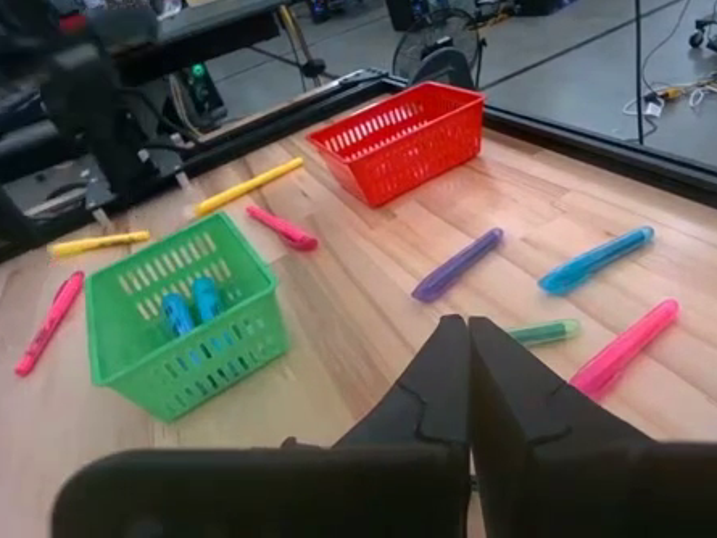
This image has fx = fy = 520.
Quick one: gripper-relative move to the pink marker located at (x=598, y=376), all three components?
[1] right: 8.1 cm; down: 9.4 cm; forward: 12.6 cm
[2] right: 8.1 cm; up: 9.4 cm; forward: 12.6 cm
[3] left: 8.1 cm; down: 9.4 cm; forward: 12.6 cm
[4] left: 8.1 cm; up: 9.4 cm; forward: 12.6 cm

1

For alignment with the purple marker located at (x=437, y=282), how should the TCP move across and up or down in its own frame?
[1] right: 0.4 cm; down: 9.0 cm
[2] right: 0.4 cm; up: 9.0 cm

1

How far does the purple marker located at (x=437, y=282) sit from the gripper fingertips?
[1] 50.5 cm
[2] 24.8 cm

2

